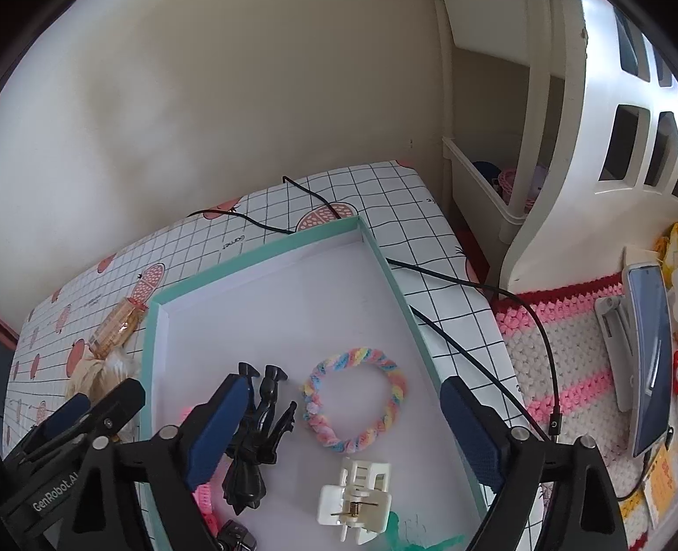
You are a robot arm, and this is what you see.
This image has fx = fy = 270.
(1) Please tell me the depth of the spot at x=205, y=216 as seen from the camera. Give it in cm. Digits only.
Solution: 35.5
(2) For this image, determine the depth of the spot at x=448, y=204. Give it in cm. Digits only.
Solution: 44.6
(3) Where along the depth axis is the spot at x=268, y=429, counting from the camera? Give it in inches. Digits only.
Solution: 5.9
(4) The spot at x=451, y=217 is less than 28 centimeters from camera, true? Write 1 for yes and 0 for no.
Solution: 0
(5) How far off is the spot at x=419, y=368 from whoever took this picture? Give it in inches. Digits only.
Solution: 6.6
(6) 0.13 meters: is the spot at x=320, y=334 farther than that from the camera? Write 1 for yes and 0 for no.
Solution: 1
